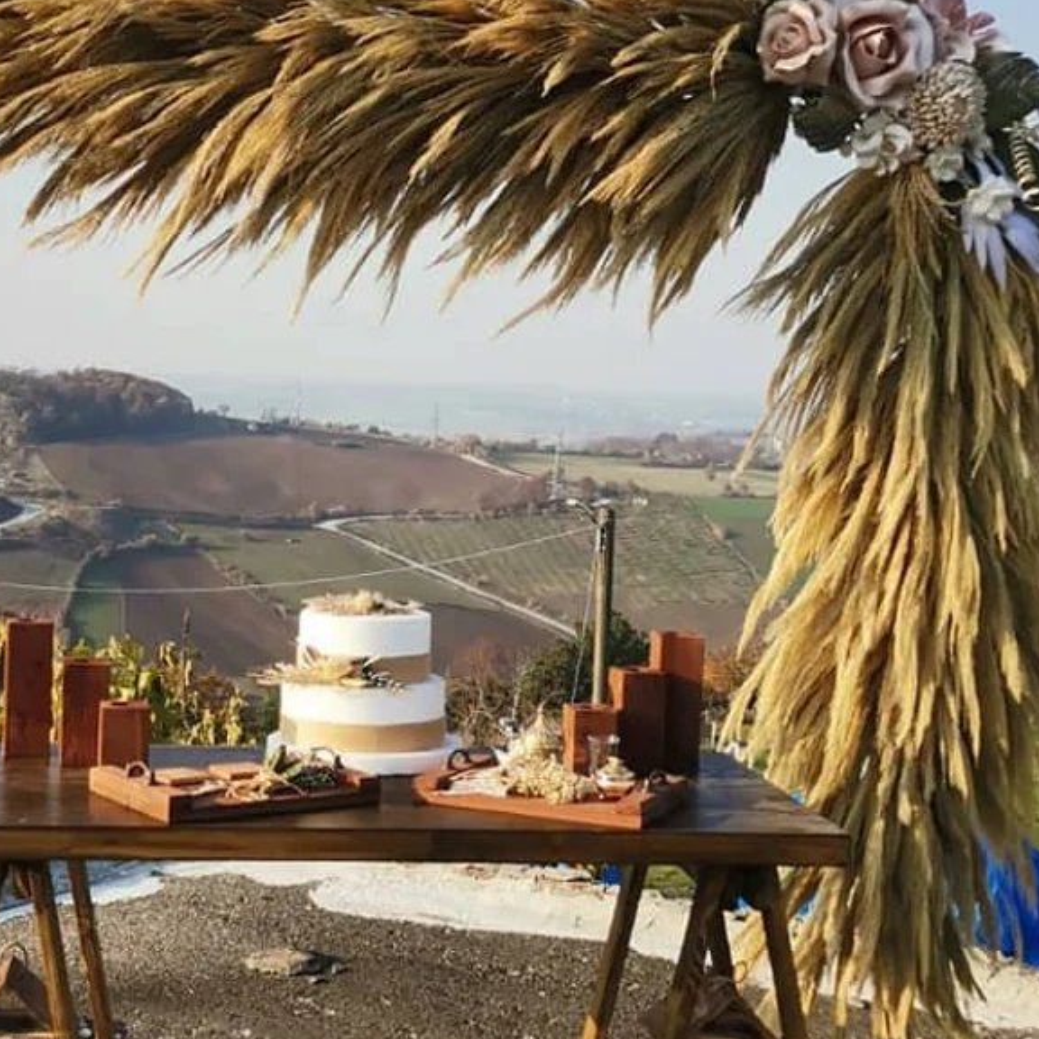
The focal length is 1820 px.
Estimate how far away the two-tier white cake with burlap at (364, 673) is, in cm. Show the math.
Opposite edges: (365, 592), (365, 773)
Real size ≈ 29.1 cm
Size in pixels = 773 - 592 = 181 px
Distance from the camera = focal length × real size / size in pixels = 1820 × 29.1 / 181 = 292.6 cm
